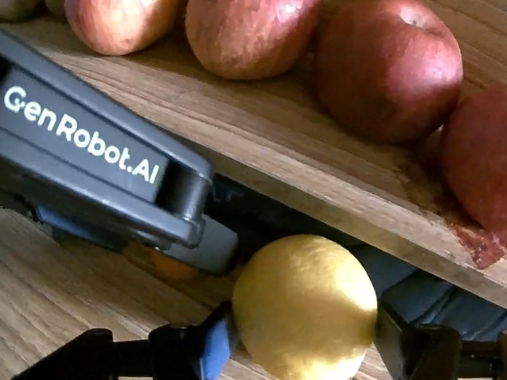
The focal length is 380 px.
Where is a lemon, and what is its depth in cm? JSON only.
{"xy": [305, 298], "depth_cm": 11.6}
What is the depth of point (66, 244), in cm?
16.9
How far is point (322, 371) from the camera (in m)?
0.12
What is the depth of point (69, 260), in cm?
16.4
